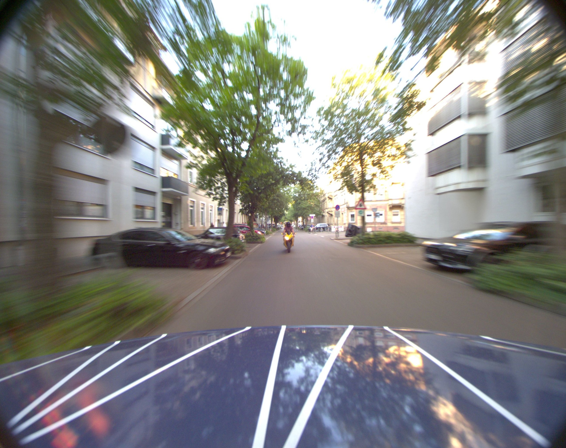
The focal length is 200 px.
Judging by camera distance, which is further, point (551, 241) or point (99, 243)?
point (551, 241)

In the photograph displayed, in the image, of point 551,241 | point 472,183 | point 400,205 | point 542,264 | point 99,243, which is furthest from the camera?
point 400,205

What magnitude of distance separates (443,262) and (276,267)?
5.40 metres

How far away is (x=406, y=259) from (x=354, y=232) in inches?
503

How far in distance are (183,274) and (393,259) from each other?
8.93 m

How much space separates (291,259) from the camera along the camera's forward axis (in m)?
9.26

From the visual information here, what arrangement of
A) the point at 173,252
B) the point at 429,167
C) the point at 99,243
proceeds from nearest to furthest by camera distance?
the point at 99,243 < the point at 173,252 < the point at 429,167

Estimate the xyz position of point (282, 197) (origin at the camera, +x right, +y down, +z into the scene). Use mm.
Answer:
(-183, -4173, 29432)

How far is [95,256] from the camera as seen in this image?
285cm

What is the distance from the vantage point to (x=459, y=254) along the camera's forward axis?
5.74 metres

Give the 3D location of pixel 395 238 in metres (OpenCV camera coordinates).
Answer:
(7.45, 0.80, 13.33)

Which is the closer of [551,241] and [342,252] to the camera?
[551,241]

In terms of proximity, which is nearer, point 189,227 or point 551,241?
point 551,241

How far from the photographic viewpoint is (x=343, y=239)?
63.9 feet

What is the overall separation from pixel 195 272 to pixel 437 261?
7.73 meters

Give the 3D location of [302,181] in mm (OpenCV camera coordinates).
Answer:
(1571, -3753, 16809)

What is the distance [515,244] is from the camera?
5.42 m

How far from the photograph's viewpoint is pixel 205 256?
670 cm

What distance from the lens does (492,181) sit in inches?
419

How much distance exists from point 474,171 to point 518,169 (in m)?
2.08

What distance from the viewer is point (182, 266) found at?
671cm

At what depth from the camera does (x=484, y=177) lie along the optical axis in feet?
35.8

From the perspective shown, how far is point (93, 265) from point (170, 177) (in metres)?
12.3
